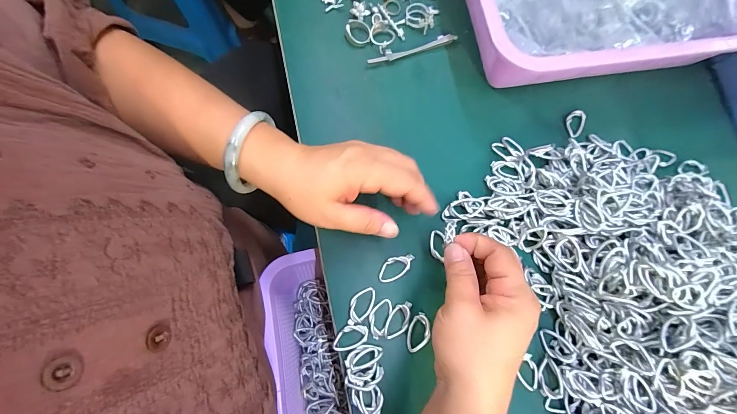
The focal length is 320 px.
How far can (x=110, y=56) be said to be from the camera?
234 millimetres

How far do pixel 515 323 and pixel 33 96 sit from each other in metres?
0.29

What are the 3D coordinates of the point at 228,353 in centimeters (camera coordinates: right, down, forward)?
(-8.3, 8.7, 18.8)

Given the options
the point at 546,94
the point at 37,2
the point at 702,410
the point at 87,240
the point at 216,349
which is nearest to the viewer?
the point at 87,240

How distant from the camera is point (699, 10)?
319mm

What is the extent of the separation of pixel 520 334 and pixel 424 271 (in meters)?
0.11

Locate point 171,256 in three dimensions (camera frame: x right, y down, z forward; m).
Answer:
(-0.109, 0.027, 0.176)

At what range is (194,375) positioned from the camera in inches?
6.68

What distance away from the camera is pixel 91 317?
0.14 meters

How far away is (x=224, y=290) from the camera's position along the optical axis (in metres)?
0.20

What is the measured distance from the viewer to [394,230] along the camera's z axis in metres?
0.25

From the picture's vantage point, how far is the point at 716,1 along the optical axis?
30.9 centimetres

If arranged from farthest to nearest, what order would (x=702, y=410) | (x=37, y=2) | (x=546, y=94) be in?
(x=546, y=94), (x=702, y=410), (x=37, y=2)

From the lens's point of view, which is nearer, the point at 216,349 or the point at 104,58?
the point at 216,349

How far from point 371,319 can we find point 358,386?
0.177ft

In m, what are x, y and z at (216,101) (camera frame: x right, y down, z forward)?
(-0.121, -0.085, 0.255)

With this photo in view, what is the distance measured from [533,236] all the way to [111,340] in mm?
315

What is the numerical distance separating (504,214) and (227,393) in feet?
0.83

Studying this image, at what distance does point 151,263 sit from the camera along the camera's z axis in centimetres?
16.5

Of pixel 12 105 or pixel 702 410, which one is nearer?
pixel 12 105

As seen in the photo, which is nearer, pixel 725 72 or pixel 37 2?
pixel 37 2

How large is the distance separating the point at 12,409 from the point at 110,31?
248mm

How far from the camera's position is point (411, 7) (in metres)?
0.34
